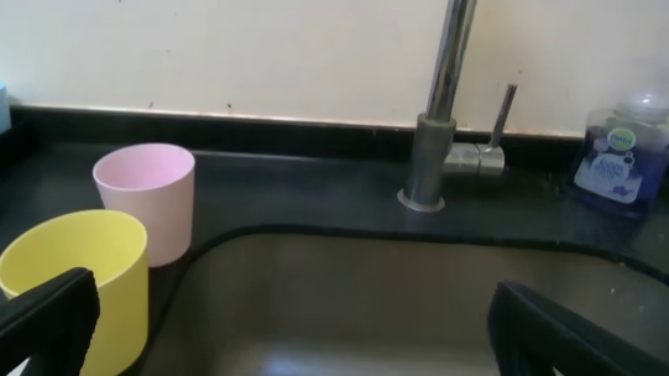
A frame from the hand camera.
> Give me the side offset to the soap bottle, measured from the fingertips. [millimetres] A rough figure will do.
Right: 300 mm.
> Give me the side offset to the faucet, measured from the fingertips. [millimetres] A rough figure will do.
Right: 116 mm.
> Give me the side offset to the yellow cup at (x=94, y=240), measured from the fingertips. [millimetres] A rough figure will do.
Left: 136 mm.
> Project the fingertip-to-soap bottle vector onto the approach axis: how long is it in millimetres? A rough figure will do.
278 mm.
> What depth does the camera see the yellow cup at (x=94, y=240) at in millimetres? A rough figure will do.
252 mm.
> Along the line the hand is pointing, how far ahead of the fingertips does the faucet lie in millimetres? A rough figure will do.
258 mm.
